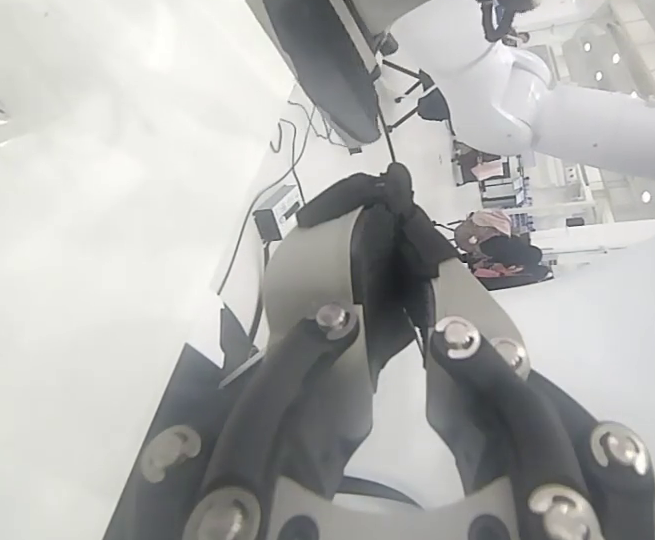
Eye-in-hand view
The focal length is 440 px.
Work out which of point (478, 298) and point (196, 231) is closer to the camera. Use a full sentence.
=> In the depth comparison of point (478, 298) and point (196, 231), the closer one is point (478, 298).
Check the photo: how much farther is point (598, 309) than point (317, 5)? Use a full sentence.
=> From the camera, point (598, 309) is more distant than point (317, 5) by 183 mm.
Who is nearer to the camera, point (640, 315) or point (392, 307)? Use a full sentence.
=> Of point (640, 315) and point (392, 307), the lower depth value goes to point (392, 307).
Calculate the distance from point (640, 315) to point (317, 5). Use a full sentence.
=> A string stretched from point (640, 315) to point (317, 5) would measure 323 mm.
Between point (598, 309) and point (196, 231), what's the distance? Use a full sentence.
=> Measured point to point, point (598, 309) and point (196, 231) are 361 mm apart.
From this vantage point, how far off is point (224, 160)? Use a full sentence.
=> From the viewpoint of this photo, point (224, 160) is 482 mm away.
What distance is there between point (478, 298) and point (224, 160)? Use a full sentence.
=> The straight-line distance between point (478, 298) and point (224, 160) is 425 mm.
